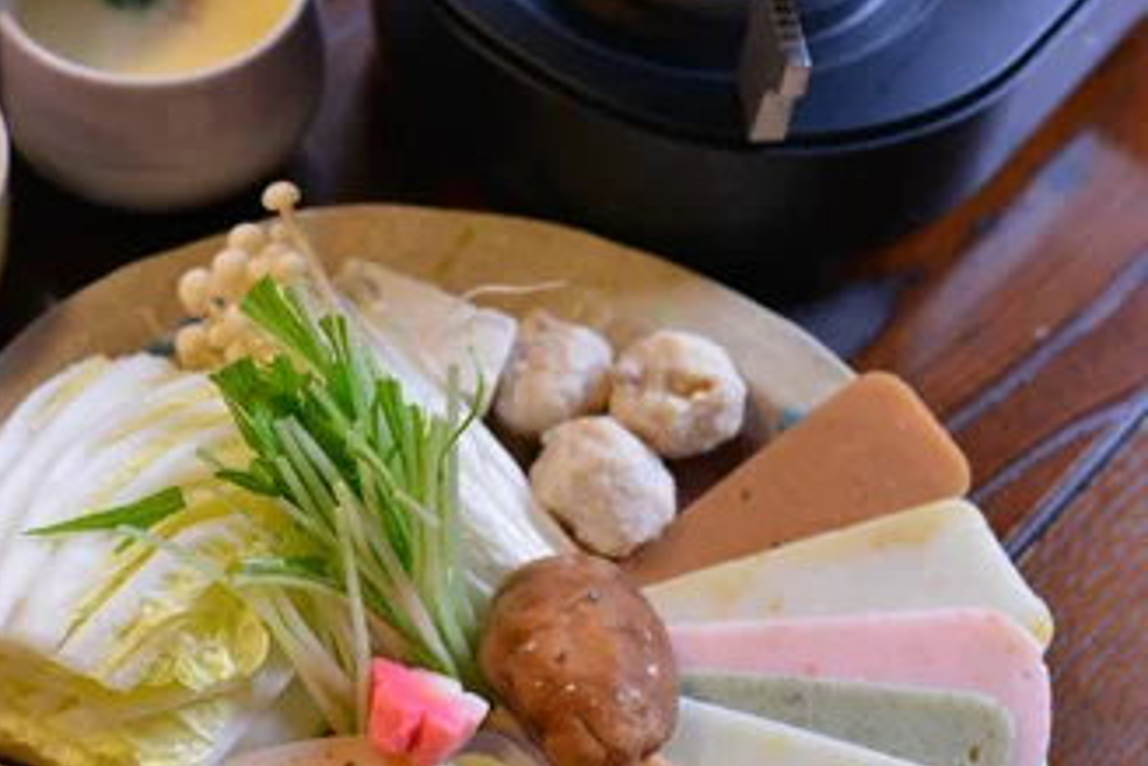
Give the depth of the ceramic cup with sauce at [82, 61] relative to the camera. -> 0.709 m
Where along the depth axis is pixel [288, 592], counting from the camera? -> 0.610 m
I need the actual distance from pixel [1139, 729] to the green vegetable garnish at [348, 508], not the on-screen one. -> 0.202 m
